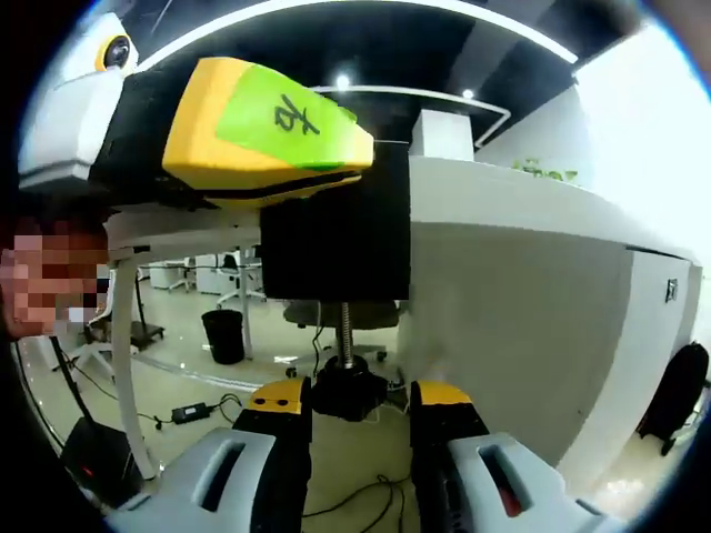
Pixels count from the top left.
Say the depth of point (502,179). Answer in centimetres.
7.2 centimetres.

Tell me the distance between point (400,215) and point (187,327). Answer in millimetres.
2213 millimetres.

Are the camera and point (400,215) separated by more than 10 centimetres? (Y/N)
N.

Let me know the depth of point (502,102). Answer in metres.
2.334 metres.

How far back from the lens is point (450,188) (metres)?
0.073 metres.

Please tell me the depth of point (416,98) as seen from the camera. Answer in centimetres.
261.2 centimetres.

